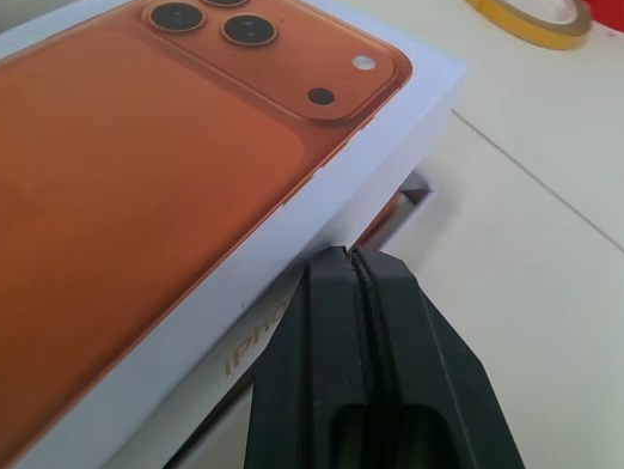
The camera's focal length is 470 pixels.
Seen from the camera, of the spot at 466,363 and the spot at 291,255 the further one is the spot at 291,255.
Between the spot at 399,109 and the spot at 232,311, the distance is 67 mm.
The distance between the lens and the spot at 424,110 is 117 mm.
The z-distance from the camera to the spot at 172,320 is 77 mm.
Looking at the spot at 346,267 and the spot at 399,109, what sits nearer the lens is the spot at 346,267.
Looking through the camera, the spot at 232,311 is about 80 mm away.
